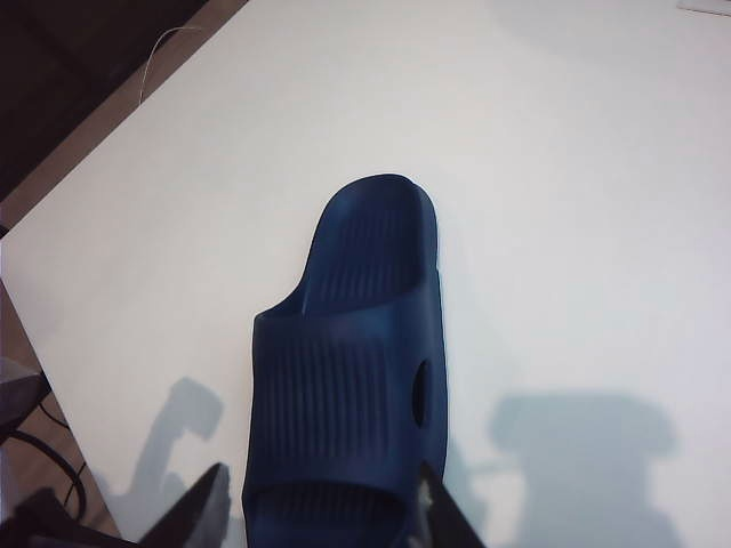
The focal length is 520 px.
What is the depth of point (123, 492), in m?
0.37
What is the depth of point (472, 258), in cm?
35.4
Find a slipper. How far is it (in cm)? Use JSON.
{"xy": [348, 413], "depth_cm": 26.4}
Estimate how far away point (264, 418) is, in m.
0.28
